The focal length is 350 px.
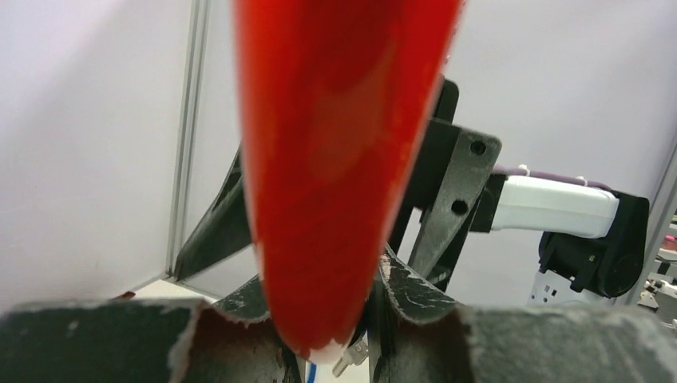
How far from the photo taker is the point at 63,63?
55.7 centimetres

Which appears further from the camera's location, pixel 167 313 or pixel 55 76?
pixel 55 76

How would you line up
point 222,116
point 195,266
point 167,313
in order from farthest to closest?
point 222,116, point 195,266, point 167,313

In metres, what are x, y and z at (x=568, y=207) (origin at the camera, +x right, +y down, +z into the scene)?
(0.239, 0.016, 0.364)

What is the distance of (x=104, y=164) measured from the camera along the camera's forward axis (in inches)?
26.70

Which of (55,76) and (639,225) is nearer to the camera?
(639,225)

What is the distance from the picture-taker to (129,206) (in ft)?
2.50

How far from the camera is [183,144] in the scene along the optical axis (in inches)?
33.88

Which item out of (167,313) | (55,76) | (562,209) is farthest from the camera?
(55,76)

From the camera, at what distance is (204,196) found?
35.01 inches

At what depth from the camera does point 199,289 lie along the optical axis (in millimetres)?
921

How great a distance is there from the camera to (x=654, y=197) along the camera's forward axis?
64.9 cm

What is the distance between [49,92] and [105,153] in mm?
148

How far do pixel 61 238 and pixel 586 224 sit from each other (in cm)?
83.2

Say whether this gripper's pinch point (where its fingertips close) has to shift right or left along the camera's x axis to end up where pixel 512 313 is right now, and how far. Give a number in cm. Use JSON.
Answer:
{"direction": "right", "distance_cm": 1.9}

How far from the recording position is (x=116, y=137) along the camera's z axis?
0.69m

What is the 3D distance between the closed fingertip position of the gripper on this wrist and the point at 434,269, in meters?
0.06

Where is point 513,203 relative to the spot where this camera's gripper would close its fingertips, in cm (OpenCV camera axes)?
(16.5, -0.9, 18.1)

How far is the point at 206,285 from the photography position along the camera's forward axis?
0.93 metres

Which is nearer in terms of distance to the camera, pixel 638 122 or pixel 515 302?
pixel 638 122

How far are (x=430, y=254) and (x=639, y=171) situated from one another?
719 millimetres

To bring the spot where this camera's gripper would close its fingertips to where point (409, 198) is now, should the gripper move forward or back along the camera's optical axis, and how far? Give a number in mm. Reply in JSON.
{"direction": "forward", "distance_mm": 48}

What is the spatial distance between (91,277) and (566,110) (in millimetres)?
1014

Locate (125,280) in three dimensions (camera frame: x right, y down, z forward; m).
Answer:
(-0.512, 0.206, 0.802)

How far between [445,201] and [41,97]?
2.184ft

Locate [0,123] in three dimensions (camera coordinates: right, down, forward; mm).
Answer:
(-503, -102, 502)

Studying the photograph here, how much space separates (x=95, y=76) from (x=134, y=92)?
0.291 ft
